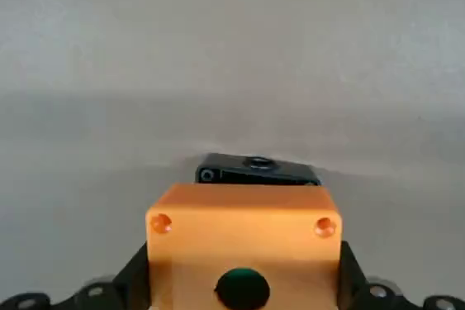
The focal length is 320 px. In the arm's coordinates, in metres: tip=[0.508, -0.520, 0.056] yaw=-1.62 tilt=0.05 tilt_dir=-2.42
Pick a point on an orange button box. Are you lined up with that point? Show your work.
Orange button box: pixel (244, 244)
Spot straight below the gripper: (248, 249)
Gap right in the picture ≈ -0.001 m
Gap up in the picture ≈ 0.017 m
Picture right, in the arm's axes = (cos(yaw), sin(yaw)) = (cos(-1.62), sin(-1.62)) = (-0.049, -0.999)
Picture up, in the arm's axes = (-sin(yaw), cos(yaw)) = (0.999, -0.049)
Move = gap right × picture right + gap up × picture up = -0.001 × (-0.049, -0.999) + 0.017 × (0.999, -0.049) = (0.017, 0.000) m
Target = tip + move = (0.508, -0.520) + (0.017, 0.000) = (0.525, -0.520) m
Length of the move = √(0.017² + 0.000²) = 0.017 m
Lined up (within 0.02 m)? 0.017 < 0.02, so yes
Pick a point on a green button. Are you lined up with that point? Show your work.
Green button: pixel (241, 290)
Spot straight below the gripper: (248, 249)
Gap right in the picture ≈ -0.003 m
Gap up in the picture ≈ -0.005 m
Picture right, in the arm's axes = (cos(yaw), sin(yaw)) = (cos(-1.62), sin(-1.62)) = (-0.049, -0.999)
Picture up, in the arm's axes = (-sin(yaw), cos(yaw)) = (0.999, -0.049)
Move = gap right × picture right + gap up × picture up = -0.003 × (-0.049, -0.999) + (-0.005) × (0.999, -0.049) = (-0.005, 0.003) m
Target = tip + move = (0.508, -0.520) + (-0.005, 0.003) = (0.503, -0.517) m
Length of the move = √((-0.005)² + 0.003²) = 0.006 m
Lined up (within 0.02 m)? 0.006 < 0.02, so yes
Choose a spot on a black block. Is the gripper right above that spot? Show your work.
Black block: pixel (257, 169)
Spot straight below the gripper: (248, 249)
Gap right in the picture ≈ 0.003 m
Gap up in the picture ≈ 0.031 m
Picture right, in the arm's axes = (cos(yaw), sin(yaw)) = (cos(-1.62), sin(-1.62)) = (-0.049, -0.999)
Picture up, in the arm's axes = (-sin(yaw), cos(yaw)) = (0.999, -0.049)
Move = gap right × picture right + gap up × picture up = 0.003 × (-0.049, -0.999) + 0.031 × (0.999, -0.049) = (0.031, -0.005) m
Target = tip + move = (0.508, -0.520) + (0.031, -0.005) = (0.539, -0.525) m
Length of the move = √(0.031² + (-0.005)²) = 0.031 m
Lined up (within 0.02 m)? 0.031 ≥ 0.02, so no
